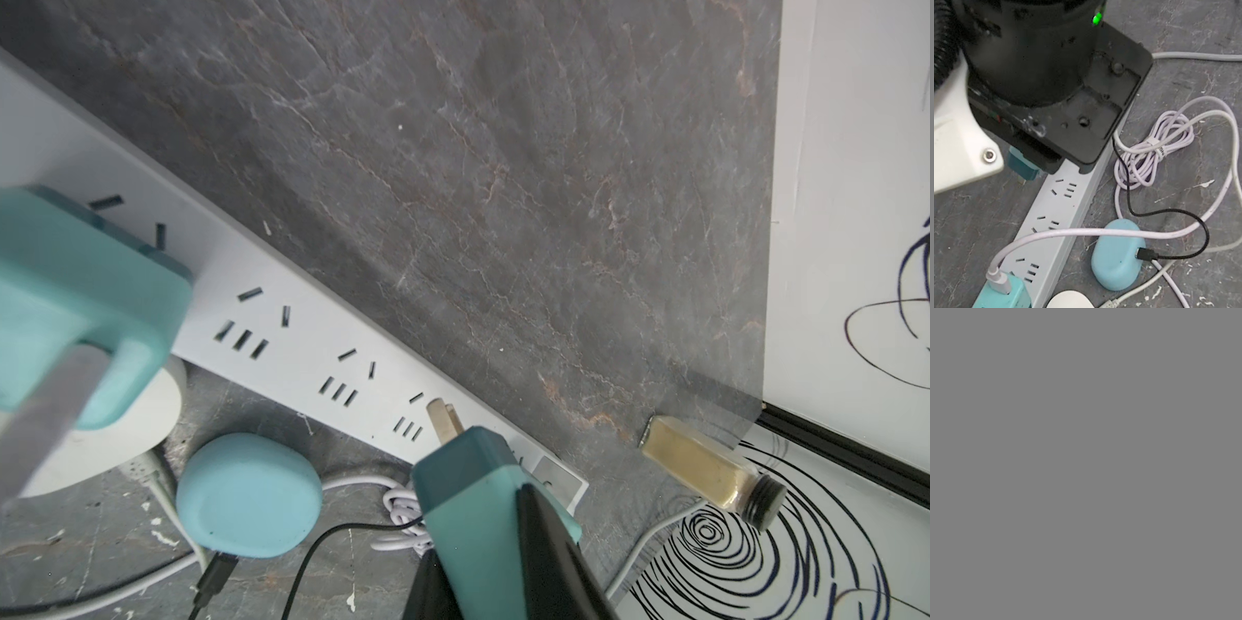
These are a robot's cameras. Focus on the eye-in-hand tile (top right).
For the log: distance between the light-blue oval headset case @ (1117, 253) and the spot at (1036, 300) in centimeters? Roughly is fine.

8 centimeters

Depth-wise, the light-blue oval headset case @ (1117, 253) or the spot at (1125, 188): which comes first?

the light-blue oval headset case @ (1117, 253)

I'm wondering how far the spot at (1119, 272) is from the spot at (1125, 188). In centimeters, please. Roughly is fine.

10 centimeters

How far off is the spot at (1178, 282) from whoever took this picture in centimeters? Roughly is fine.

28 centimeters

Estimate the true distance between the spot at (1178, 282) and the spot at (1030, 93). In centimeters, please. Roughly is fine.

21 centimeters

From where this photo was taken, how far away is the spot at (983, 55) in centimeters? Roughly is fine.

14 centimeters

Nearer to camera: the spot at (1036, 300), or the spot at (1073, 63)?

the spot at (1073, 63)

